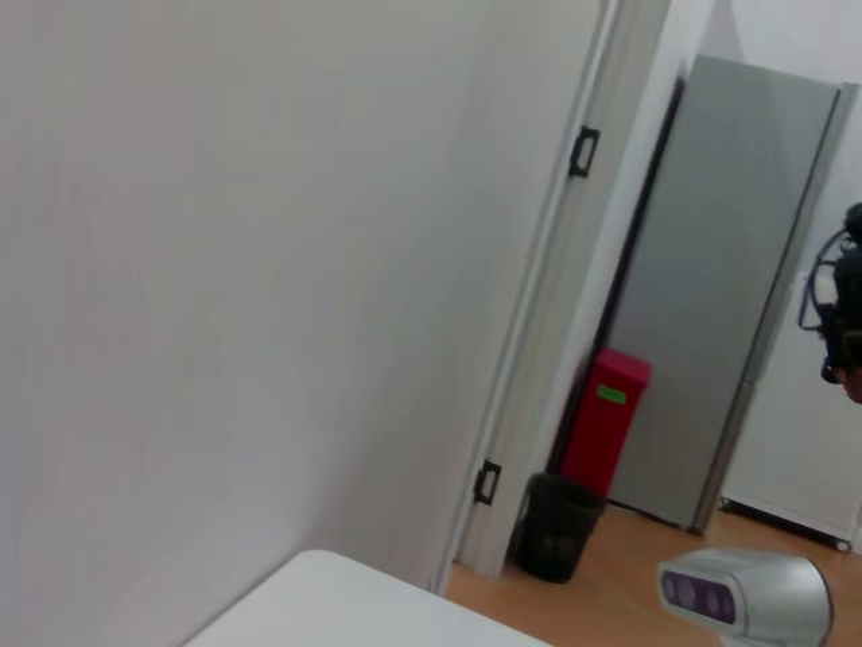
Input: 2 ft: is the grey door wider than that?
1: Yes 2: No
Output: 2
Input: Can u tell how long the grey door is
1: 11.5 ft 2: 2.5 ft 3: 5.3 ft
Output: 3
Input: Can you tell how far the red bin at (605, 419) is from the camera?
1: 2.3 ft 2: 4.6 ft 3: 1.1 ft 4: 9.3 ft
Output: 4
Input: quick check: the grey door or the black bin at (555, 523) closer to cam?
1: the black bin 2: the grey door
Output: 1
